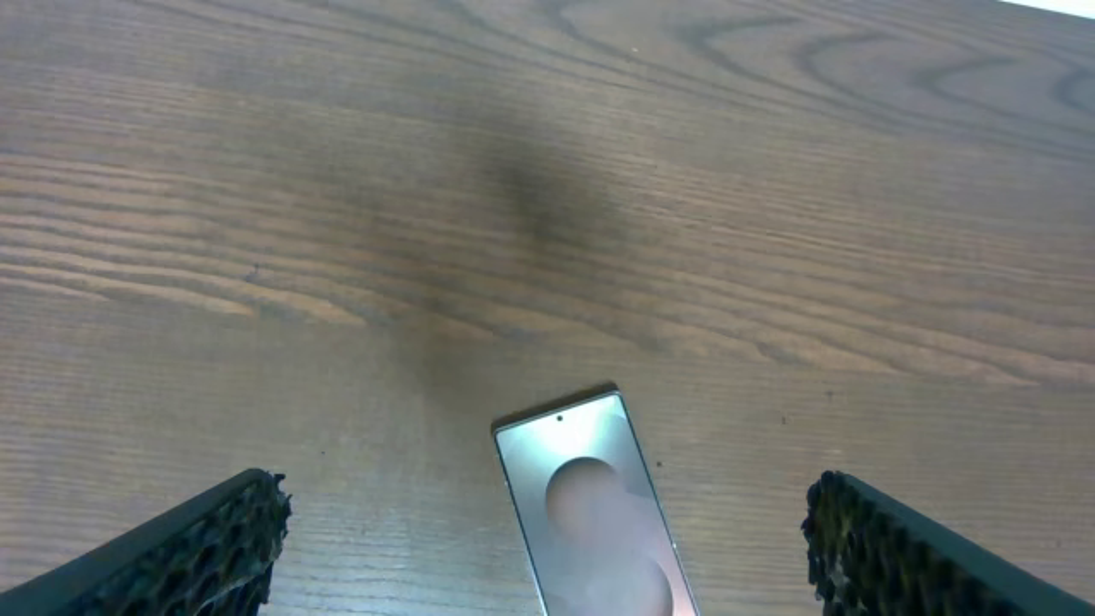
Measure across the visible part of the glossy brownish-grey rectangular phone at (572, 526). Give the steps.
Physical span ≈ 7.4 cm
Opposite edges: (526, 543), (656, 497)
Span in the image = √((656 - 526)² + (543 - 497)²) = 138 px
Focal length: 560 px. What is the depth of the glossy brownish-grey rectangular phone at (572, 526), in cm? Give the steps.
Distance from the camera = focal length × physical span / span in the image = 560 × 7.4 / 138 = 30.0 cm
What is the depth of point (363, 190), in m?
0.338
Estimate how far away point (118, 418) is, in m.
0.279
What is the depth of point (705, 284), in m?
0.358
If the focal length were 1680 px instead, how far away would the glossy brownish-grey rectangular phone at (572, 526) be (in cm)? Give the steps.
Distance from the camera = focal length × physical span / span in the image = 1680 × 7.4 / 138 = 90.1 cm
